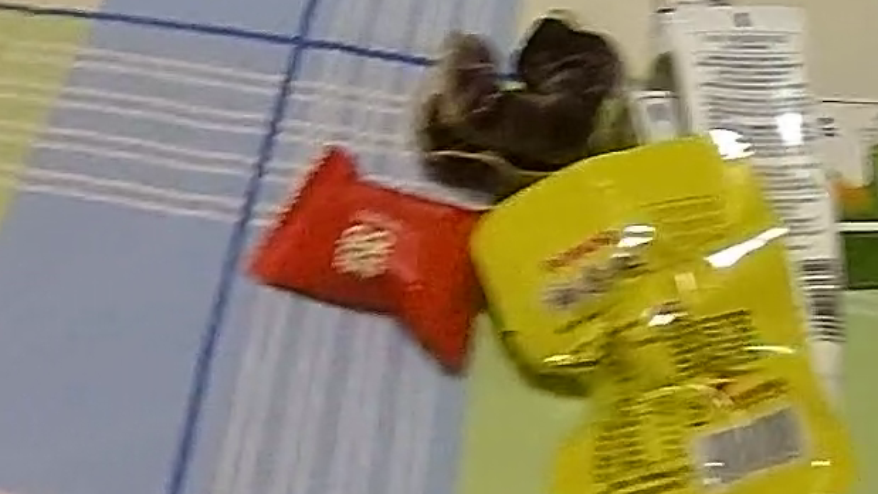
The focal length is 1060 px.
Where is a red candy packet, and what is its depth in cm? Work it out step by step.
Pixel: (355, 244)
Edge pixels: (359, 309), (413, 194)
Apparent size = sqrt((413 - 359)^2 + (309 - 194)^2) = 127 px
Real size ≈ 3.5 cm
Depth = focal length * real size / apparent size = 1060 * 3.5 / 127 = 29.2 cm
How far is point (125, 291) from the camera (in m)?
0.294
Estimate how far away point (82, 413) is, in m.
0.272
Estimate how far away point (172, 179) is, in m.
0.317
